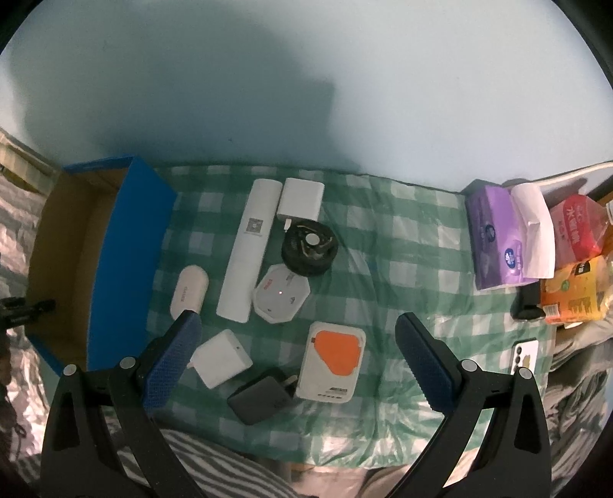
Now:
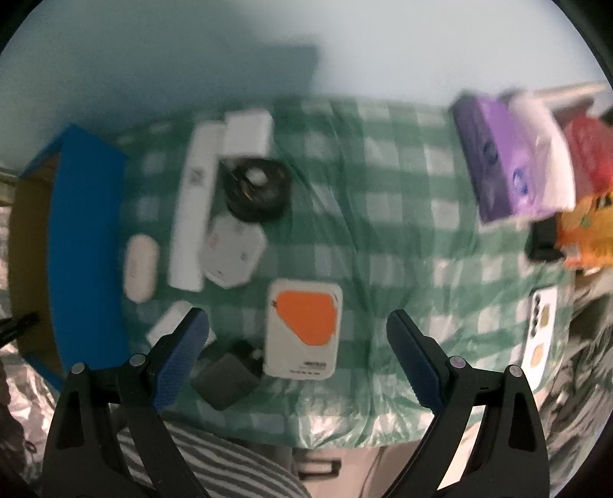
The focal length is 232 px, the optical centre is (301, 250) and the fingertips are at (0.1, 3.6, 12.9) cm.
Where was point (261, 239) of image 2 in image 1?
[308, 289]
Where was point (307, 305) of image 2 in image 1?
[339, 343]
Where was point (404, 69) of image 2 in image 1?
[433, 162]
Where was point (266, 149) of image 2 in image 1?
[317, 215]
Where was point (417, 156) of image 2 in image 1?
[432, 233]
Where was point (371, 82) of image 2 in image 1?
[405, 169]
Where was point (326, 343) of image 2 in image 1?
[349, 373]
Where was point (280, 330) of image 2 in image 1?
[314, 360]
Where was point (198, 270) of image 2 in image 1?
[247, 305]
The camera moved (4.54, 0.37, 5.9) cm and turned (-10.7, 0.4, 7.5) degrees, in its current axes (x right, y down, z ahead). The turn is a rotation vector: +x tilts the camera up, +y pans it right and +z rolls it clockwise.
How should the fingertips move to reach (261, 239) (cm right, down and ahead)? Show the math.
In image 1: (308, 289)
Lens distortion: small
With the camera's turn undone = (308, 289) rotated by (10.7, -0.4, -7.5) degrees = (308, 244)
Shift in x = 308 - 261 = 47 px
Pixels from centre = 308 - 301 = 7 px
Depth = (focal length * move right - pixels from centre * move ahead) / shift = (232 * 4.54 - 7 * 5.9) / 47 = (1053.28 - 41.3) / 47 = 1011.98 / 47 = 21.5 cm
Right of the camera = (x - centre x) * depth / focal length = (261 - 301) * 21.5 / 232 = -3.7 cm
Down from the camera = (y - centre y) * depth / focal length = (239 - 250) * 21.5 / 232 = -1.0 cm
Offset = (right, down, depth) - fingertips = (-3.7, -1.0, 21.5) - (0.1, 3.6, 12.9) = (-3.8, -4.6, 8.6) cm
Between the fingers? no
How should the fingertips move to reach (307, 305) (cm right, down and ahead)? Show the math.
In image 1: (339, 343)
Lens distortion: too large to triangulate
Estimated depth ≈ 19.7 cm
Right of the camera = (x - centre x) * depth / focal length = (307 - 301) * 19.7 / 232 = 0.5 cm
Down from the camera = (y - centre y) * depth / focal length = (305 - 250) * 19.7 / 232 = 4.7 cm
Offset = (right, down, depth) - fingertips = (0.5, 4.7, 19.7) - (0.1, 3.6, 12.9) = (0.4, 1.1, 6.8) cm
Between the fingers? no
